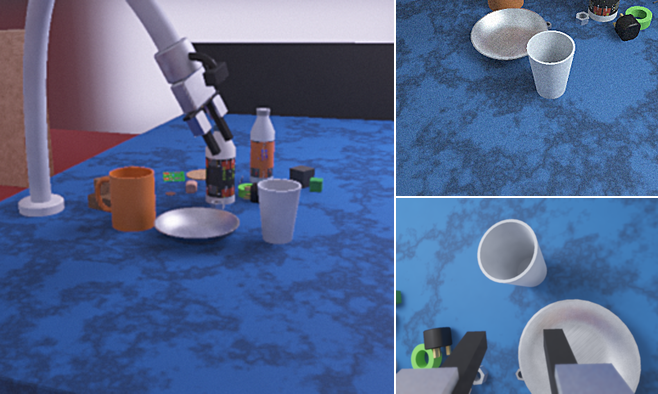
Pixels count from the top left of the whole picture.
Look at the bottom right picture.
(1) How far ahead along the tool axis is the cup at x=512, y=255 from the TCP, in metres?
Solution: approx. 0.169 metres
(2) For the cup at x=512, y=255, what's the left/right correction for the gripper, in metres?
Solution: left by 0.015 metres
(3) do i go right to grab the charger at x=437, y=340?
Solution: no
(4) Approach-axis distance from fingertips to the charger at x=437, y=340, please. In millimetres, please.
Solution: approx. 160 millimetres
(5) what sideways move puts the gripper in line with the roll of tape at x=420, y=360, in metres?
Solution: left by 0.193 metres
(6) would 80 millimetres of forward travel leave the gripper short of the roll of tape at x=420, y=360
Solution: yes
